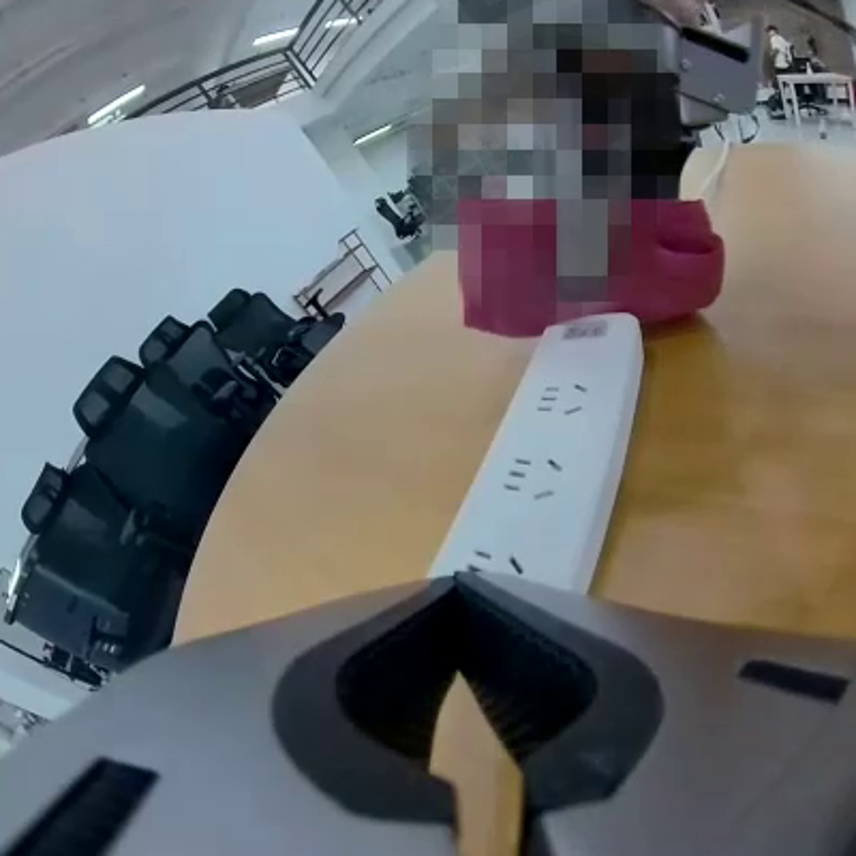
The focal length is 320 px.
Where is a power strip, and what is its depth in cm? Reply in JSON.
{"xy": [533, 516], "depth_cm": 13.2}
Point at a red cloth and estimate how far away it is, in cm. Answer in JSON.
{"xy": [662, 242], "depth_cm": 14.9}
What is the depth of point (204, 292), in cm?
164.0
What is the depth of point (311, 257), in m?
2.138
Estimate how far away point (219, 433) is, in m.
1.152
